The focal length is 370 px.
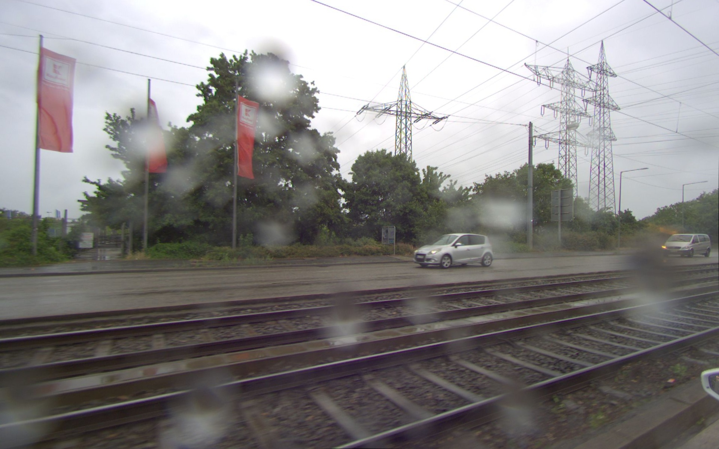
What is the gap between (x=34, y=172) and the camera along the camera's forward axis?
54.1ft

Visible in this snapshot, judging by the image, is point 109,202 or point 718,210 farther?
point 718,210

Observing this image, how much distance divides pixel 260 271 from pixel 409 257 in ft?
33.3

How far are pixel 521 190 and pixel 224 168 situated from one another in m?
33.1

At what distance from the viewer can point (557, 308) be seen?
24.2ft

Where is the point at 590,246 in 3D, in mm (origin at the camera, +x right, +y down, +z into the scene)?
(23585, 1958, 38067)

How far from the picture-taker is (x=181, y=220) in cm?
2298

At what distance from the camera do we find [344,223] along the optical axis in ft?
107

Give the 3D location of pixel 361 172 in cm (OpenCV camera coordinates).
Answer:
(-5, -448, 3117)

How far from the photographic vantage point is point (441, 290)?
386 inches

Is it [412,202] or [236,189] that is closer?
[236,189]

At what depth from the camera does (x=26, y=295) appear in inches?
342

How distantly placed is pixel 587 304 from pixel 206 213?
22279 mm

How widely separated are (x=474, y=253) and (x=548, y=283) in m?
7.12

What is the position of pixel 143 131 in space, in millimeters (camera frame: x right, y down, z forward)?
(-14207, -5972, 23946)

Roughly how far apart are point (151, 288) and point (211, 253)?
9924 mm

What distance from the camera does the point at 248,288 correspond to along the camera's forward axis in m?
9.79

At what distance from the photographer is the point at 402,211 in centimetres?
3221

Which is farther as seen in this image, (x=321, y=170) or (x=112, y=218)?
(x=321, y=170)

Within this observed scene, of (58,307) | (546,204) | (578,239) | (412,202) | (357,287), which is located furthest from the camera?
(546,204)

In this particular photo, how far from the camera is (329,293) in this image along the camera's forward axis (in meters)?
8.46

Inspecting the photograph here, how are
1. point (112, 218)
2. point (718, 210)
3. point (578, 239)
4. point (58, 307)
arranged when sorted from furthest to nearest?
point (718, 210) → point (578, 239) → point (112, 218) → point (58, 307)

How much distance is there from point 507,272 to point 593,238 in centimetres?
3009
